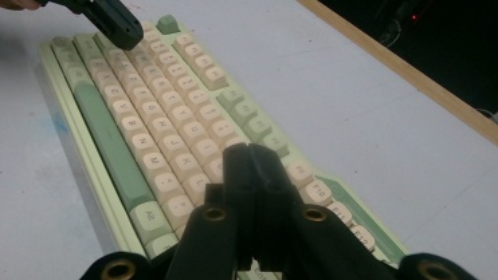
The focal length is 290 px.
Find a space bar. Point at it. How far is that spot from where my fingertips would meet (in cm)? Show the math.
Where the fingertips would meet: pixel (246, 177), depth ≈ 11.2 cm
Space bar: pixel (132, 188), depth ≈ 17.9 cm
Forward = object depth − fingertip depth = 17.9 − 11.2 = 6.7 cm
Right of the fingertips ≈ -6.5 cm
Down from the fingertips ≈ 1.0 cm
Total distance = √(forward² + right² + down²) = √(6.7² + (-6.5)² + 1.0²) = 9.4 cm
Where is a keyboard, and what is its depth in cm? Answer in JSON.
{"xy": [157, 110], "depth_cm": 22.2}
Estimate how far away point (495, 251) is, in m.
0.238
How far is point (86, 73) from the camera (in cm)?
23.9
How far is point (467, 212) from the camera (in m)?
0.259
